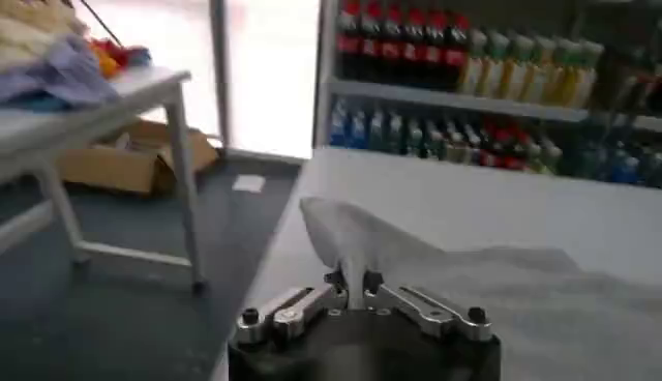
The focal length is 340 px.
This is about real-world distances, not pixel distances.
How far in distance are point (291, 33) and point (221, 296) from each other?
133.4 cm

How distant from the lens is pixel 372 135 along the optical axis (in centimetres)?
126.9

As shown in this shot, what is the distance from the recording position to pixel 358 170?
45.7cm

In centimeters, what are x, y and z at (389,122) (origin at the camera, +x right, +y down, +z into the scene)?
(21.9, -27.4, 130.1)

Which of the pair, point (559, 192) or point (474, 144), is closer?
point (559, 192)

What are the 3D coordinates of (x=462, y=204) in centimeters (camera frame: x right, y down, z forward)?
(15.5, 1.1, 40.3)

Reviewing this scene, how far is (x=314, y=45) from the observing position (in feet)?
5.793

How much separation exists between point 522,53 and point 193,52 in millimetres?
1628

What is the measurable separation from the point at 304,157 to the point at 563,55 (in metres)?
1.370

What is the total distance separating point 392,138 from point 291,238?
3.384ft

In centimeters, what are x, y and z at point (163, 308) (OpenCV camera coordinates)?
(-55.4, 37.2, 111.8)

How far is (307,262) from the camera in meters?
0.290

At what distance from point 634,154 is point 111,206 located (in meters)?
2.197

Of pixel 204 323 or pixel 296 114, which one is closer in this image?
pixel 204 323

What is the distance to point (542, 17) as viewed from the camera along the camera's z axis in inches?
52.79

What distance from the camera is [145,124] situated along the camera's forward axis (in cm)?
206.6

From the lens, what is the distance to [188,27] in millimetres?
1826

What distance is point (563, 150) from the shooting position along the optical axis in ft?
4.155

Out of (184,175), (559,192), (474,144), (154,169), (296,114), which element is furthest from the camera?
(296,114)

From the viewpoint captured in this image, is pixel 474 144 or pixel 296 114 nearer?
pixel 474 144

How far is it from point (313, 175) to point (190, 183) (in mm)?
731

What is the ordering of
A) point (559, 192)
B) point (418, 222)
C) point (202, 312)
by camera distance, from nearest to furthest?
1. point (418, 222)
2. point (559, 192)
3. point (202, 312)

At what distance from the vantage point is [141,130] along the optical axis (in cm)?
206.2
